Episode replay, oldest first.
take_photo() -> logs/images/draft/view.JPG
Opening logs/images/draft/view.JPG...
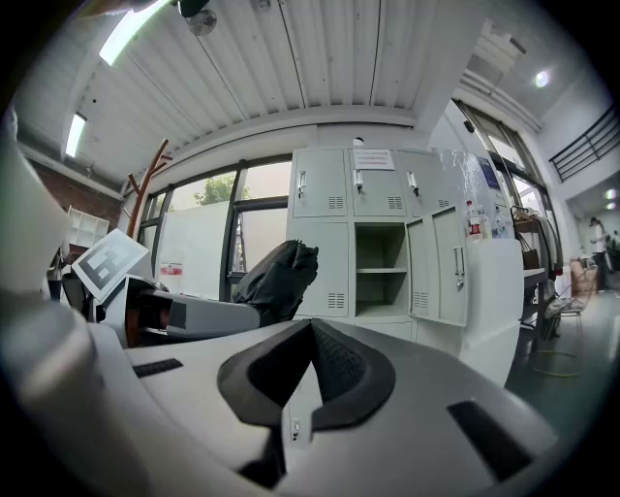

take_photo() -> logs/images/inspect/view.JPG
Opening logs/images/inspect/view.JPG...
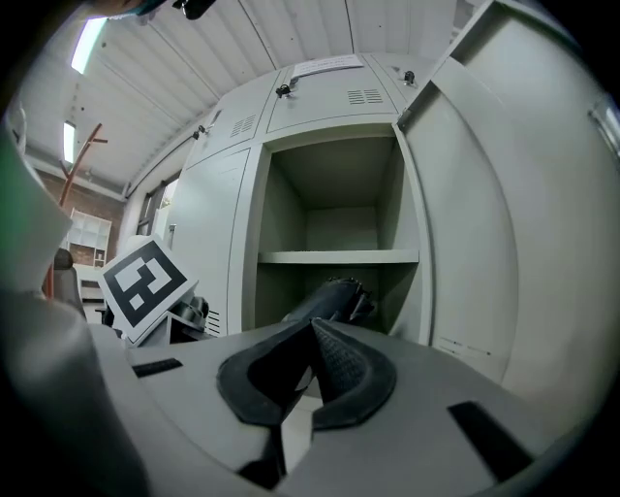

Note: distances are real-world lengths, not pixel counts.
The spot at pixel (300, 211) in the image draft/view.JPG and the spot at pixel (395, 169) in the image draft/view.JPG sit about fifty-seven centimetres from each other.
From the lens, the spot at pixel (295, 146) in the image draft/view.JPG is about one hundred sixty-one centimetres away.
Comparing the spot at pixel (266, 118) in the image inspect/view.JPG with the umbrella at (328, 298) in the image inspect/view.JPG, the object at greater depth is the spot at pixel (266, 118) in the image inspect/view.JPG.
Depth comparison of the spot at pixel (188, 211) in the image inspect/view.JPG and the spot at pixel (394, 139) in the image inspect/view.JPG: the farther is the spot at pixel (188, 211) in the image inspect/view.JPG.
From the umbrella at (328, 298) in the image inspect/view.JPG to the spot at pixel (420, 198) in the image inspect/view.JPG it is seventeen centimetres.
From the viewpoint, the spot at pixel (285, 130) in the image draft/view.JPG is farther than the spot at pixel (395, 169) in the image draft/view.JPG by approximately seventy-five centimetres.
